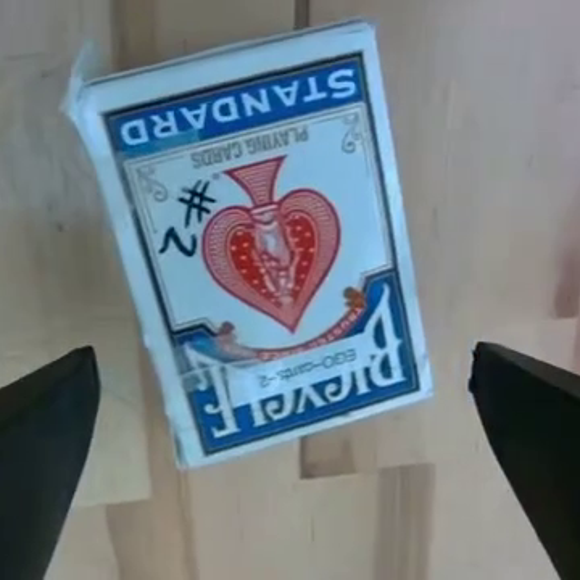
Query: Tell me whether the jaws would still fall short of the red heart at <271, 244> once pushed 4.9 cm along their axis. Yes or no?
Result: No.
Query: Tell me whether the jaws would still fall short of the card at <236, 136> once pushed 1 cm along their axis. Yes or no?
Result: Yes.
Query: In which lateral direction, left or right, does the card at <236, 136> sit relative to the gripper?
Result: Left.
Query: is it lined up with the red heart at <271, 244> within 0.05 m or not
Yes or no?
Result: Yes.
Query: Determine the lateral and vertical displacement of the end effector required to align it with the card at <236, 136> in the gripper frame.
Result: Left 1.3 cm; up 4.6 cm.
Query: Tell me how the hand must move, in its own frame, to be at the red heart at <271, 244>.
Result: Left 0.5 cm; up 2.1 cm; forward 2.3 cm.
